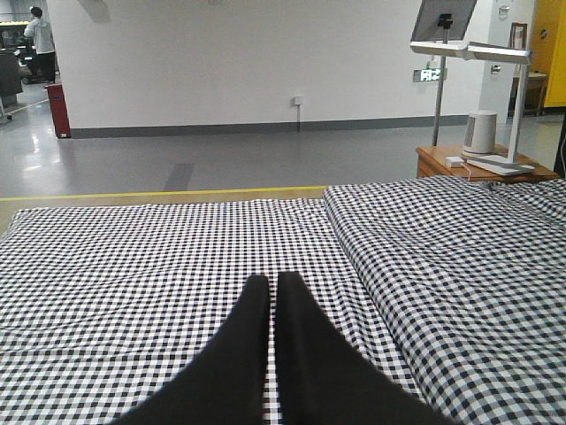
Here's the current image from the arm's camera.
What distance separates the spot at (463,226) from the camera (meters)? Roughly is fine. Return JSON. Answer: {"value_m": 1.09}
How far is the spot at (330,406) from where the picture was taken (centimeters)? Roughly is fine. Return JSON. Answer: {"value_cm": 6}
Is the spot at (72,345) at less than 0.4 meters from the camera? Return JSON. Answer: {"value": false}
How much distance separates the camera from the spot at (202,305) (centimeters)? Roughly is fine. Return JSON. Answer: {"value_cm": 93}
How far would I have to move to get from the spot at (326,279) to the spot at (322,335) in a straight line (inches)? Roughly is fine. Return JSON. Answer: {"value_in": 38}
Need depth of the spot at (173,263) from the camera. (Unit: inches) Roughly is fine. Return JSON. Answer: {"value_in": 44}
